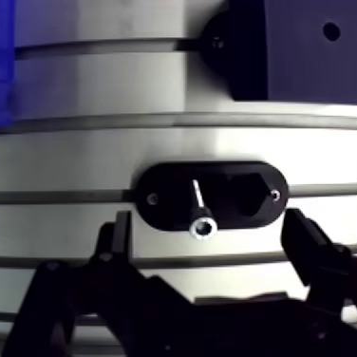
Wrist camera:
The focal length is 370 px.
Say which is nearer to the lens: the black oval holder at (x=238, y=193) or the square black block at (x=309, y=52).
The square black block

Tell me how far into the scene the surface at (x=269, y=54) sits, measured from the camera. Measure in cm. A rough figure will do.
16 cm

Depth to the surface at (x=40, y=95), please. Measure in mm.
225 mm

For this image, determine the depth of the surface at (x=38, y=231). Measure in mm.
243 mm

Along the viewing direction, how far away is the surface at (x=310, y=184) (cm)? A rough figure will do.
26 cm

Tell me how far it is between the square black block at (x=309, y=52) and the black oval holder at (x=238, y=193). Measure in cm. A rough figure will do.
10 cm

